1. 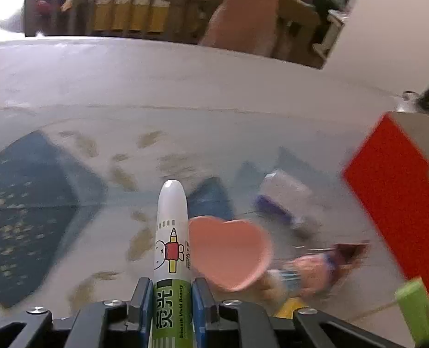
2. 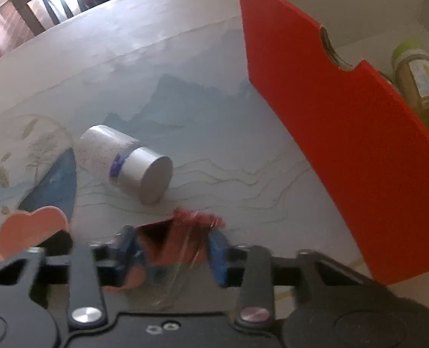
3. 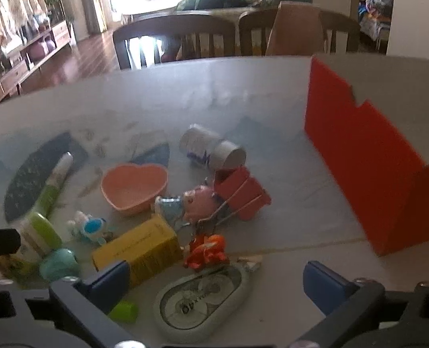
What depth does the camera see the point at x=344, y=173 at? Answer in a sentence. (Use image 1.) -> The point at x=344, y=173 lies at roughly 427 mm from the camera.
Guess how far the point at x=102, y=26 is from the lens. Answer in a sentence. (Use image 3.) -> Seen from the camera, the point at x=102, y=26 lies at a depth of 4226 mm.
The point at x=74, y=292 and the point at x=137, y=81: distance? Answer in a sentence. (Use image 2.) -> Measured in 3D, the distance from the point at x=74, y=292 to the point at x=137, y=81 is 255 mm.
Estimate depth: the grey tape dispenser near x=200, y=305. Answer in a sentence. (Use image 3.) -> The camera sees the grey tape dispenser near x=200, y=305 at a depth of 205 mm.
